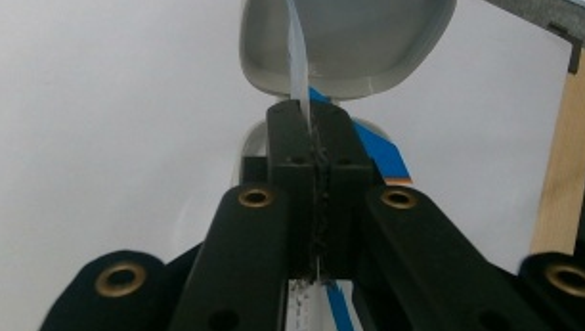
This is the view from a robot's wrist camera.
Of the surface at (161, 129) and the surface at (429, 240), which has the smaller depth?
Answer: Closer: the surface at (429, 240)
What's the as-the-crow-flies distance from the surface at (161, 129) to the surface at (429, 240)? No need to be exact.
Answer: Straight line: 10 inches.
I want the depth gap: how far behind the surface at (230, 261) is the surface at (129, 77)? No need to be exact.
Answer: Around 9 inches deeper.
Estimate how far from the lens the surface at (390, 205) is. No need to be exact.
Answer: The camera is 3 inches from the surface at (390, 205).
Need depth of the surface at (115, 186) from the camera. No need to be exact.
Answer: That's 10 inches.
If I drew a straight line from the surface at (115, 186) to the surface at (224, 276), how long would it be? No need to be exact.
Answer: Approximately 9 inches.
